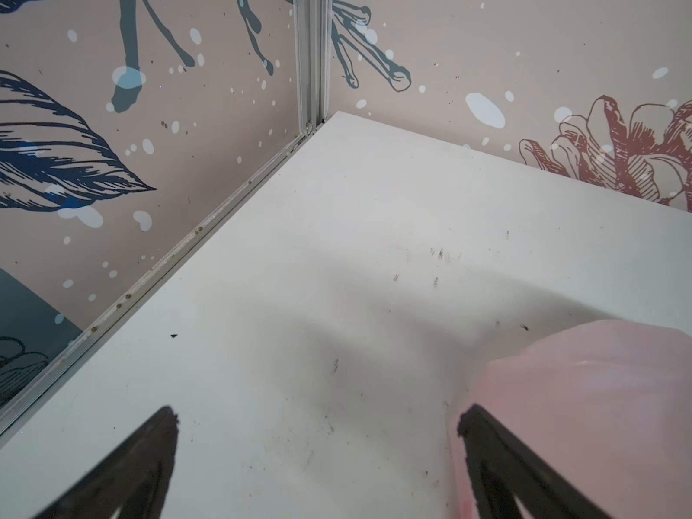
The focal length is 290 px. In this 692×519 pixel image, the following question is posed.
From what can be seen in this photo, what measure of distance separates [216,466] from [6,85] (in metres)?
0.289

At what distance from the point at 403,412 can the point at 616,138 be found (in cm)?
42.4

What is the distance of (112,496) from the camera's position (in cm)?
6.2

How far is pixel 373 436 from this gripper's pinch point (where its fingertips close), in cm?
15.2

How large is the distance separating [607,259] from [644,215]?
0.359ft

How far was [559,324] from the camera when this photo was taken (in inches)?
11.61

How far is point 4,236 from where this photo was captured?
20.4 cm

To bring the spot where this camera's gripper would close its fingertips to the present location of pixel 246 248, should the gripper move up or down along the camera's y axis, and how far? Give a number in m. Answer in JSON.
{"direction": "up", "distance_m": 0.060}

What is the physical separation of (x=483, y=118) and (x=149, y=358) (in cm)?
50.3

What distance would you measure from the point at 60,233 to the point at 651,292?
573 mm

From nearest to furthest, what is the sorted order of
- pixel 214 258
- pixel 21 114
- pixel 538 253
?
pixel 21 114 → pixel 214 258 → pixel 538 253

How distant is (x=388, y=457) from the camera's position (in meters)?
0.217

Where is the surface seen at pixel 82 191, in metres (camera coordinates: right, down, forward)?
(-0.242, -0.058, 0.244)

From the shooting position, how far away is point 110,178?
0.263m

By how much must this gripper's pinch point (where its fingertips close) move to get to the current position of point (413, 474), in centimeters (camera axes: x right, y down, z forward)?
(5.6, 9.2, 11.8)

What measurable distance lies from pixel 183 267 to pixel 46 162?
135 mm

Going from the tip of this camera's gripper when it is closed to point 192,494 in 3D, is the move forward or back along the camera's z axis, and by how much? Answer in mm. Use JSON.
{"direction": "forward", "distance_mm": 96}

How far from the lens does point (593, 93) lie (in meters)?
0.382

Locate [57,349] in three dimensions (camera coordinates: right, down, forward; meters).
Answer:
(-0.295, 0.086, 0.273)

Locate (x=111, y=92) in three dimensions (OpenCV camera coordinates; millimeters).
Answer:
(-209, -139, 238)

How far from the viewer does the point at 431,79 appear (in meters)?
0.438

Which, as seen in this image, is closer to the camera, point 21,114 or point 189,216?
point 21,114

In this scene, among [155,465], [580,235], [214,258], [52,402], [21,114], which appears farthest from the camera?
[580,235]

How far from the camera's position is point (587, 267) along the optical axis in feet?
1.111

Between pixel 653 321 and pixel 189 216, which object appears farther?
pixel 189 216

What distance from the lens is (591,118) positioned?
39.8 cm

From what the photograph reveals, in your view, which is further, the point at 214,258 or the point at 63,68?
the point at 214,258
